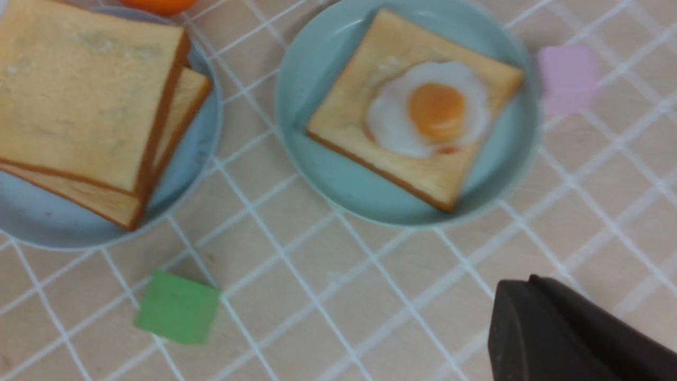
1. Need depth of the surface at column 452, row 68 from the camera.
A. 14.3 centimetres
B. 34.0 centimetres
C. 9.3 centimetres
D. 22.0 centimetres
B.
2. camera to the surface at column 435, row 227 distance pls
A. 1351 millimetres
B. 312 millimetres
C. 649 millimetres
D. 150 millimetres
B.
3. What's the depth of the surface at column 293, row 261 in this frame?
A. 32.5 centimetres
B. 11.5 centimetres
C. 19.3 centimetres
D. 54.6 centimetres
A.
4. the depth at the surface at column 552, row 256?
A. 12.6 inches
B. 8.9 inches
A.
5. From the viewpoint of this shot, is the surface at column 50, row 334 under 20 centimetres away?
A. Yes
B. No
B.
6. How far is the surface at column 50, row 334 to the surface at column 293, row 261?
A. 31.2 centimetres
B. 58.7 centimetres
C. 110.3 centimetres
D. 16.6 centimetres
D.
